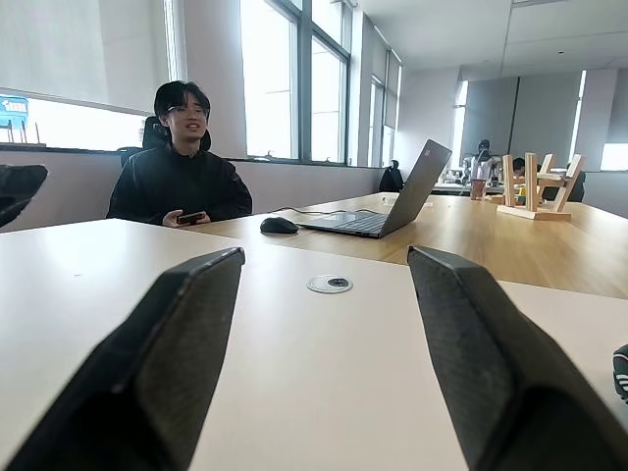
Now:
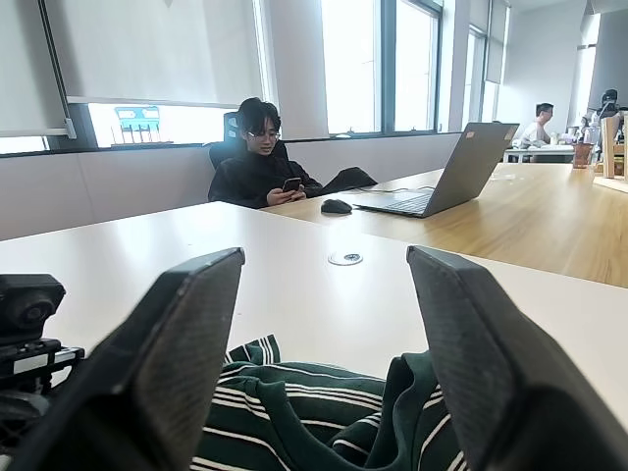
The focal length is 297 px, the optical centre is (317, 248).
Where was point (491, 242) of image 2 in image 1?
hidden
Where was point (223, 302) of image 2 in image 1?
on the gripper
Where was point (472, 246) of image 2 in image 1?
hidden
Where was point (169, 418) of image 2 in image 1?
on the gripper
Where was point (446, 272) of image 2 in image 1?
on the gripper
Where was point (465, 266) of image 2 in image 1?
on the gripper
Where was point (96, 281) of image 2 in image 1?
out of view
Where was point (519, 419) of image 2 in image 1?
on the gripper
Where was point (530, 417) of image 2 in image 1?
on the gripper
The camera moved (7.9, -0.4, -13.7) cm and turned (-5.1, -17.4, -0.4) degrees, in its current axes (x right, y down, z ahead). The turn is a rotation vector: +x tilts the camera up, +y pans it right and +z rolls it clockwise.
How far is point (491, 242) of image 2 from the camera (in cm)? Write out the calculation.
Same point in image 1: hidden, so can't triangulate
Depth by eye ≈ 54.7 cm
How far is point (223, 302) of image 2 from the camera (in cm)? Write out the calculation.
Same point in image 1: it moves with the camera, so can't triangulate
Depth by eye ≈ 8.7 cm
